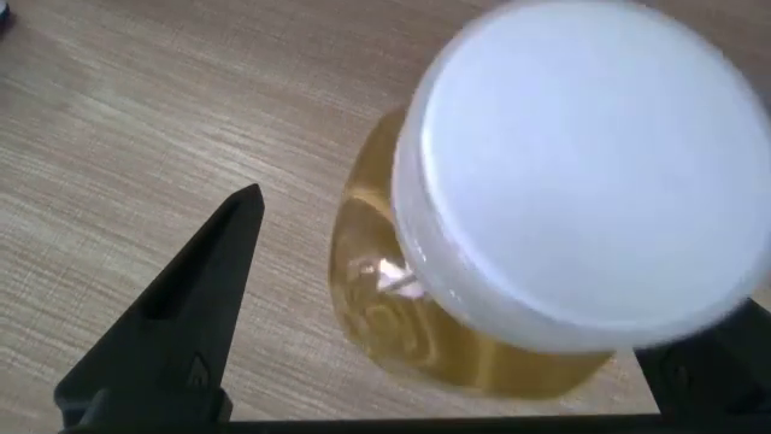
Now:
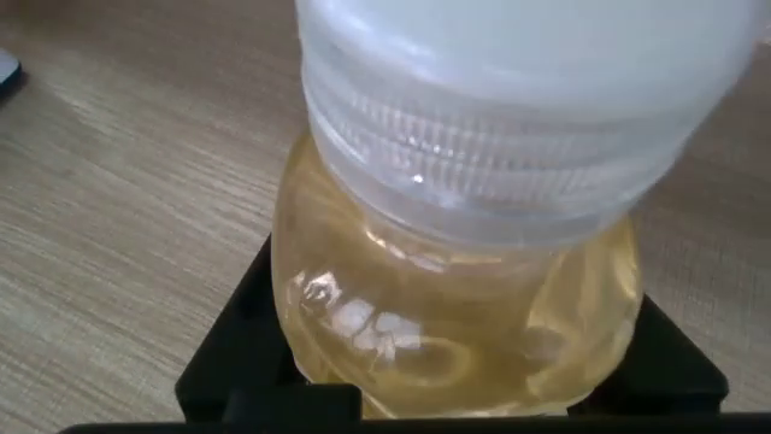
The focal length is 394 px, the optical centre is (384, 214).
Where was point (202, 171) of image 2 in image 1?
[189, 99]
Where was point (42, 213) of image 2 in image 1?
[46, 143]
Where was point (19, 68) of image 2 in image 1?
[7, 8]
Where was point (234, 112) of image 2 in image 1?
[215, 43]
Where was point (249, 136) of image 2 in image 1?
[231, 65]
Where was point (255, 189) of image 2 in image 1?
[239, 114]
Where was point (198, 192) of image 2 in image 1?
[186, 118]
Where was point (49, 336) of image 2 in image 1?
[65, 247]
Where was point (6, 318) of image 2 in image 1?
[26, 234]
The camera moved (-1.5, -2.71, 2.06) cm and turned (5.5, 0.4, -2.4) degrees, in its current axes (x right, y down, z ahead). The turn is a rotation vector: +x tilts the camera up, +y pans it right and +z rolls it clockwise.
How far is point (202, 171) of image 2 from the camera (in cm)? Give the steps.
Same point in image 1: (189, 99)
Lens distortion: small
With the camera's turn undone = (189, 99) rotated by (-5.5, -0.4, 2.4) degrees = (194, 131)
Parallax in y = 131 - 171 = -40 px
Pixels from centre = 131 - 214 = -83 px
Depth = (focal length · move down - pixels from centre · move ahead) / parallax = (394 · (-2.71) - (-83) · 2.06) / (-40) = (-1067.74 - (-170.98)) / (-40) = -896.76 / (-40) = 22.4 cm
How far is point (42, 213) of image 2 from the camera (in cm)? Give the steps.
Same point in image 1: (46, 143)
Lens distortion: small
With the camera's turn undone = (46, 143) rotated by (-5.5, -0.4, 2.4) degrees = (49, 167)
Parallax in y = 167 - 213 = -46 px
Pixels from centre = 167 - 214 = -47 px
Depth = (focal length · move down - pixels from centre · move ahead) / parallax = (394 · (-2.71) - (-47) · 2.06) / (-46) = (-1067.74 - (-96.82)) / (-46) = -970.92 / (-46) = 21.1 cm
